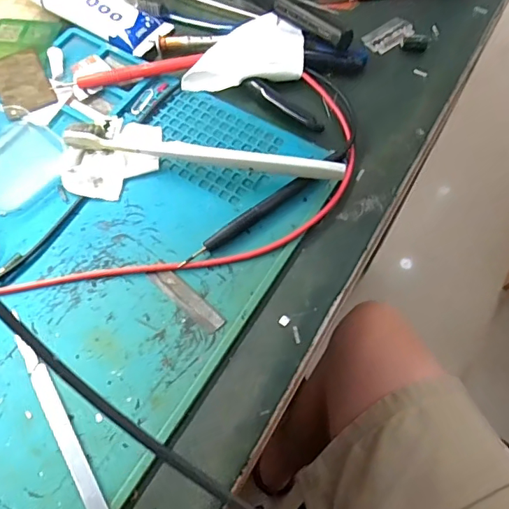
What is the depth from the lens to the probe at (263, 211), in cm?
30.6
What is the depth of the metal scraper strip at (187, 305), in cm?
28.0
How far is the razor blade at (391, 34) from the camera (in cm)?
37.8
